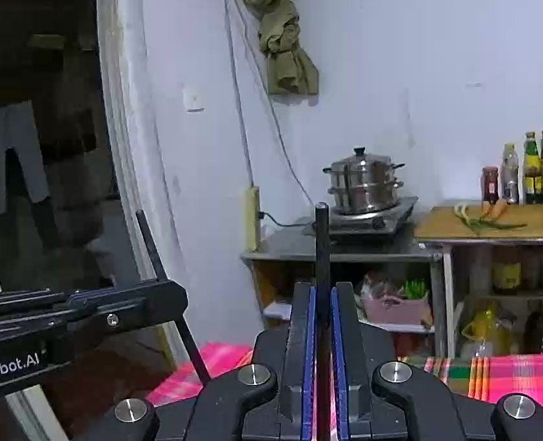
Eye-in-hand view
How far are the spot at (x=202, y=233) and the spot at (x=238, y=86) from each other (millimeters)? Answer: ~570 mm.
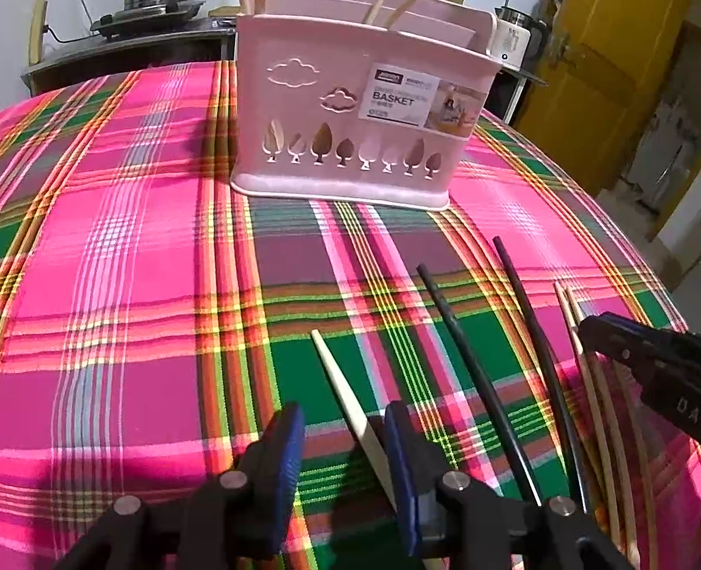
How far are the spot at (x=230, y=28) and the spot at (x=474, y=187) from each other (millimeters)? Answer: ~968 mm.
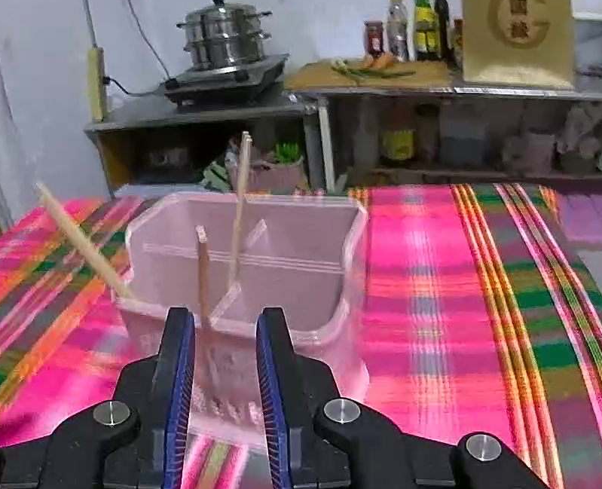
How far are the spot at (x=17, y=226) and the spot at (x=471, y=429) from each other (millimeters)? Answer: ~684 mm.
